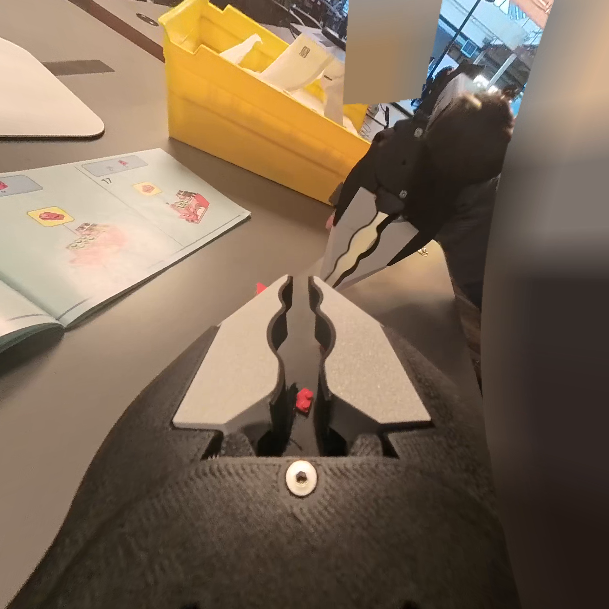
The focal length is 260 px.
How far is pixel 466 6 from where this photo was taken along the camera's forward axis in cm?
394.8

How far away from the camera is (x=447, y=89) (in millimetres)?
154

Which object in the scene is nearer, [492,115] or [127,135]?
[492,115]

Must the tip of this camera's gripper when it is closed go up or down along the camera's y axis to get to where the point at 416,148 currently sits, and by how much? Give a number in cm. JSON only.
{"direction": "up", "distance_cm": 10.4}

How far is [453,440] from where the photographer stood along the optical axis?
0.06 m

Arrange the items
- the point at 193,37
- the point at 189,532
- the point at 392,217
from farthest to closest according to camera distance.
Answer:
the point at 193,37 → the point at 392,217 → the point at 189,532

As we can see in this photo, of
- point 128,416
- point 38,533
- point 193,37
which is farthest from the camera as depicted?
point 193,37

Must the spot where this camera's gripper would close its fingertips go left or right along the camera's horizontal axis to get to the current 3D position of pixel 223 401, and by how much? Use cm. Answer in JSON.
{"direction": "left", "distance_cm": 2.2}

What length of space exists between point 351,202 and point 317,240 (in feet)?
0.34

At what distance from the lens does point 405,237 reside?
0.23m

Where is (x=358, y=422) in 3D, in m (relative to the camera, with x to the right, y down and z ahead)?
(0.014, 0.031, 0.067)

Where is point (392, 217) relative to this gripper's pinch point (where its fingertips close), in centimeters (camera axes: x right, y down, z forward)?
(8.0, -6.4, 8.0)

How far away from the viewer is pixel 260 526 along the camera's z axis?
0.144 feet

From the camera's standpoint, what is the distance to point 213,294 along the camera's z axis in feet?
0.69

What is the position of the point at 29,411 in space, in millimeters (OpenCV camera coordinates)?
(-133, 52, 124)

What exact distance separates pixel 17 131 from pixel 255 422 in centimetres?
31.4

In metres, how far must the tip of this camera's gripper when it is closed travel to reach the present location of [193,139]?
0.28

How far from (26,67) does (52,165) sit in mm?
154

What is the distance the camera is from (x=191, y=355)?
0.08 m

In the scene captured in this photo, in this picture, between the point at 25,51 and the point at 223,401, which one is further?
the point at 25,51

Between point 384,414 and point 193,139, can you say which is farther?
point 193,139

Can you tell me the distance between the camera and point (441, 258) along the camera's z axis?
0.48 meters

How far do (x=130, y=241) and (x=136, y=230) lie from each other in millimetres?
15

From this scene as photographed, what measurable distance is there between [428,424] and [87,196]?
27.6 cm

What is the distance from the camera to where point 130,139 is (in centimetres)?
27.2

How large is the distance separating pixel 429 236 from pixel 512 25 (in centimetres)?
664.6

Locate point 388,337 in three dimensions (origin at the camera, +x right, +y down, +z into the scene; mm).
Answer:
(30, 12, 91)
